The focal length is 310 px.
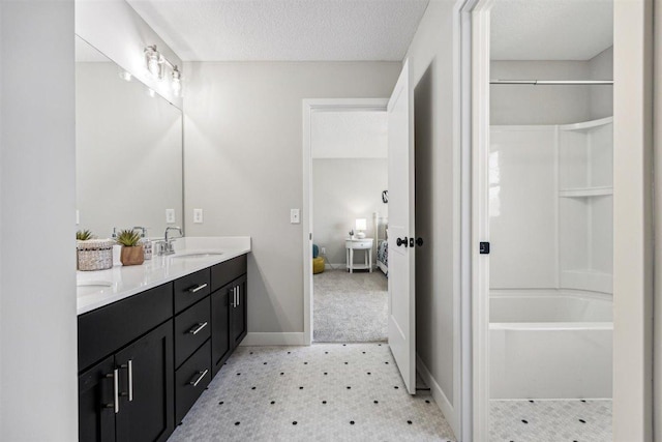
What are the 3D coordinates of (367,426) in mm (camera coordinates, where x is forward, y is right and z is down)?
(1540, 181, 1017)

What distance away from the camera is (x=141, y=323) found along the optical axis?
1104 millimetres

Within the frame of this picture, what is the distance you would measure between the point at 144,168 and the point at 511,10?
2.51 m

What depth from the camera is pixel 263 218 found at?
2.59 meters

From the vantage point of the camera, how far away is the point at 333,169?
6.77 meters

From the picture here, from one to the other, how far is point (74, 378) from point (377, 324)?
2.72 m

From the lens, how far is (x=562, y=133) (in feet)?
8.25

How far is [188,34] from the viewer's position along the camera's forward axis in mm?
2199

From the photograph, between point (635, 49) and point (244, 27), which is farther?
point (244, 27)

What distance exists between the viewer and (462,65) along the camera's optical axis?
1421mm

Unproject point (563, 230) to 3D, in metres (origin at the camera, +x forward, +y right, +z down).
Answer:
(2.53, 1.88, 0.08)

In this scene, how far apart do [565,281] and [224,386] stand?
267cm

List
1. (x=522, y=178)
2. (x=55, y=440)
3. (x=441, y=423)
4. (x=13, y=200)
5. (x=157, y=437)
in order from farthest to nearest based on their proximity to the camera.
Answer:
(x=522, y=178), (x=441, y=423), (x=157, y=437), (x=55, y=440), (x=13, y=200)

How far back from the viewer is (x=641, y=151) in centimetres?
56

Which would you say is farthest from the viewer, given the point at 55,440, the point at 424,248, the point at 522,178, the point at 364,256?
the point at 364,256

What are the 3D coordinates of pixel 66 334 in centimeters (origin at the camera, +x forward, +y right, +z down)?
(55, -46, 20)

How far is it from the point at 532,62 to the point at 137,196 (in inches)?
122

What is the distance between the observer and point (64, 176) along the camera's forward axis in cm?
54

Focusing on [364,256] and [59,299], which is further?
[364,256]

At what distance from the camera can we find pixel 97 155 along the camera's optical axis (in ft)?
5.44

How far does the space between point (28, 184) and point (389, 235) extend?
2.19 metres

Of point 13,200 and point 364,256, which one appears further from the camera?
point 364,256

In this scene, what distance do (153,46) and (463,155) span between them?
6.97ft
